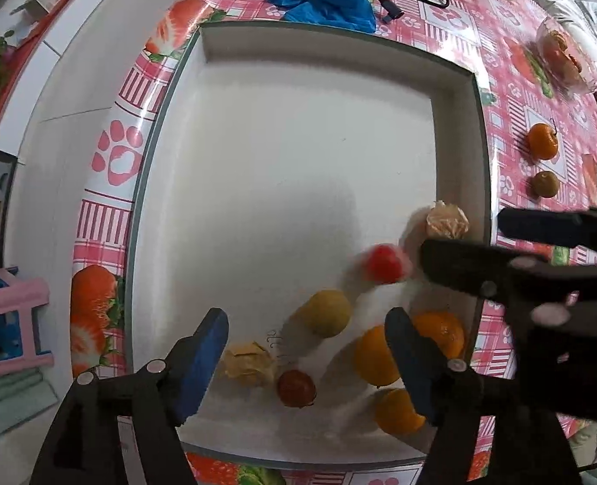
closer one? the yellow lemon-like fruit at [327, 312] / the shallow white tray at [208, 164] Answer: The yellow lemon-like fruit
Work out how far the point at [237, 197] is from the blurred bright red tomato at [383, 263]. Answer: ~9.6 cm
For this image, determine the depth of the dark red tomato at [296, 387]. Answer: ~13.8 cm
depth from camera for the point at [237, 197] Answer: ~16.1 cm
Could you estimate how far the point at [182, 65] is from the camera? Answer: ~13.5 cm
For the log: distance between the dark red tomato at [296, 387] and the point at [315, 446]? Answer: ~6.1 cm
